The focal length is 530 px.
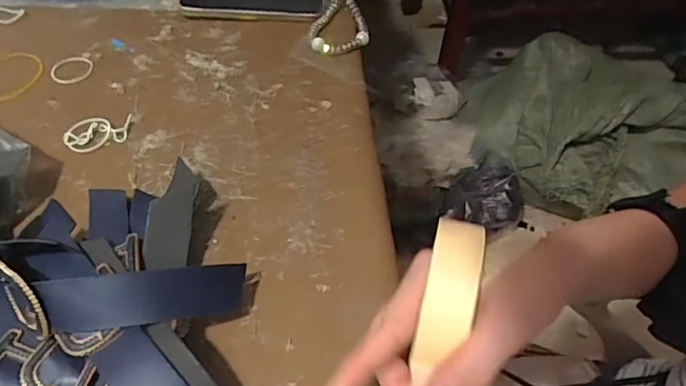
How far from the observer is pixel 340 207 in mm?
421

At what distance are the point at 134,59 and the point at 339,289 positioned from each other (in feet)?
1.09

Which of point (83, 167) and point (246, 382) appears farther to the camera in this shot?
point (83, 167)

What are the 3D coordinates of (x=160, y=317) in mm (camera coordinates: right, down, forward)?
(-108, 74, 310)

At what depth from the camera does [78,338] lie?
0.30 meters

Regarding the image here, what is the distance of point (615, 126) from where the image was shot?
1191 millimetres

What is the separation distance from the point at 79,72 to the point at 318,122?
0.24 meters

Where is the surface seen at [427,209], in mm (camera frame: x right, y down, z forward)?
(191, 38, 1236)

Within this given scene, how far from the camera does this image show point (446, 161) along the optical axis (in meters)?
1.26

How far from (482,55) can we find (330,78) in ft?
4.04

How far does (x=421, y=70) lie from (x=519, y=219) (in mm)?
452

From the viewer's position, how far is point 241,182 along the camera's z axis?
430 millimetres

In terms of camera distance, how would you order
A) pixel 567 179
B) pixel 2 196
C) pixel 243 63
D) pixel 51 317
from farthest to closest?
pixel 567 179 → pixel 243 63 → pixel 2 196 → pixel 51 317

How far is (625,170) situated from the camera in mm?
1246

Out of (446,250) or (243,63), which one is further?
(243,63)

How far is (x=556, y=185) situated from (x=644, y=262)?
905mm

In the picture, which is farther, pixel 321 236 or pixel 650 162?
pixel 650 162

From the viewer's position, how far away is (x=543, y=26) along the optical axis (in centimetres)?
153.8

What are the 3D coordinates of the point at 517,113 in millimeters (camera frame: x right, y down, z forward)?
(395, -180, 1248)

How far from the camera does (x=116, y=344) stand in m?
0.30

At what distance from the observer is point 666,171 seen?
1.26 meters

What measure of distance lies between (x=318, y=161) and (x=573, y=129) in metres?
0.86

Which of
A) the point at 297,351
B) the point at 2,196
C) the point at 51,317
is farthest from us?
the point at 2,196
